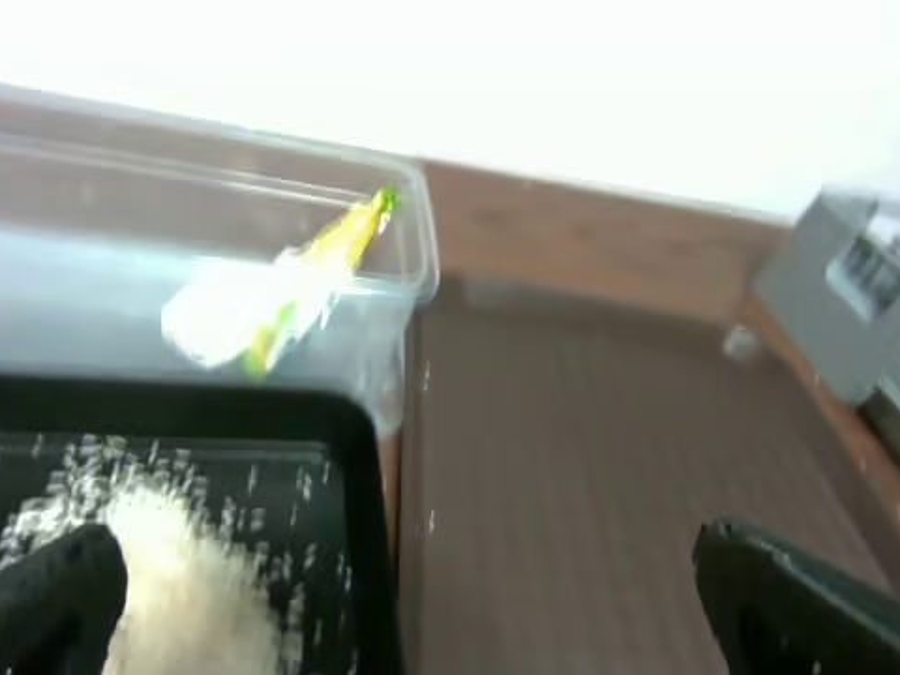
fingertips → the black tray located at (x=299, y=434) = 0.227m
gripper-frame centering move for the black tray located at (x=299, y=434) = 0.055m left; 0.111m down
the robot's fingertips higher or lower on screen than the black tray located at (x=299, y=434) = lower
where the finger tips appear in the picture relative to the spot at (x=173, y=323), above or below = below
